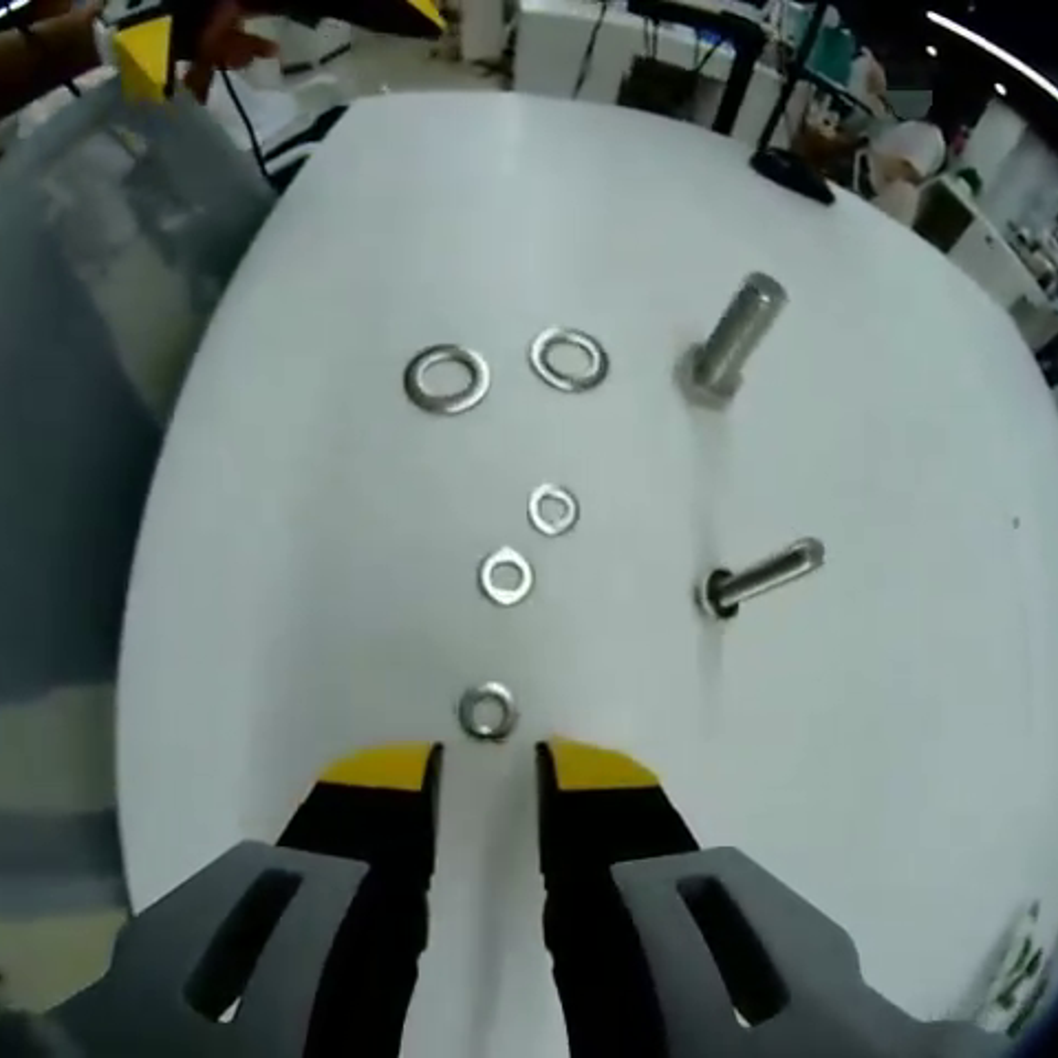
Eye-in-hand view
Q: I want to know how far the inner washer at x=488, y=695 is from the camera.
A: 5.8 inches.
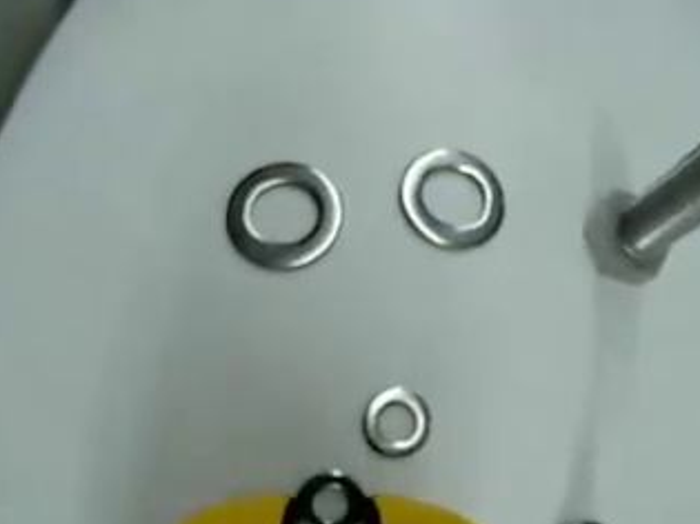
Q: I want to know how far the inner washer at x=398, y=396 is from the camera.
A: 5.1 inches.
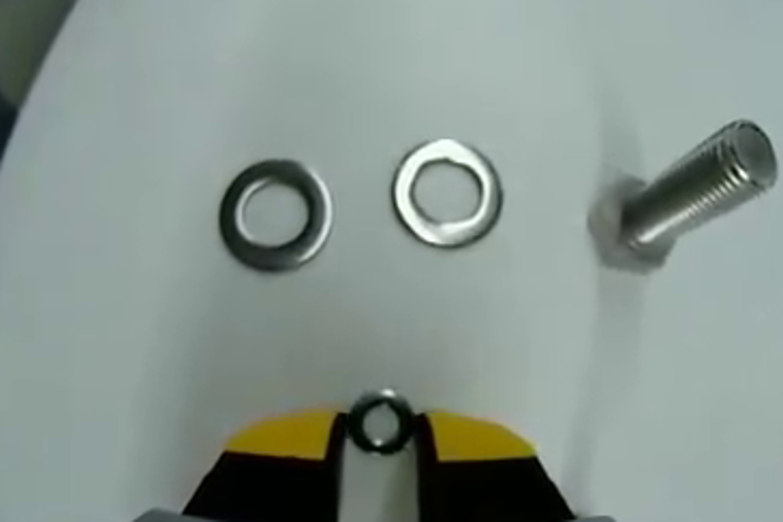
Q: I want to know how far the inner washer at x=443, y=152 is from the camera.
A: 5.8 inches.
